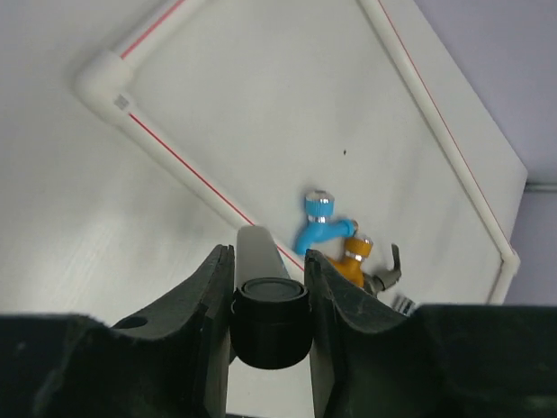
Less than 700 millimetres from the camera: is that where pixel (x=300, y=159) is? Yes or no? yes
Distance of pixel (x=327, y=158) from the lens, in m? about 0.509 metres
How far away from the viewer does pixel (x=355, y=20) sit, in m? about 0.527 metres
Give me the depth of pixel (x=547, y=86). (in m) about 0.663 metres
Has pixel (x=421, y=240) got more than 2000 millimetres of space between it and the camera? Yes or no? no
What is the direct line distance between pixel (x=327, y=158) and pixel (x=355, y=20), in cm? about 21.6 centimetres
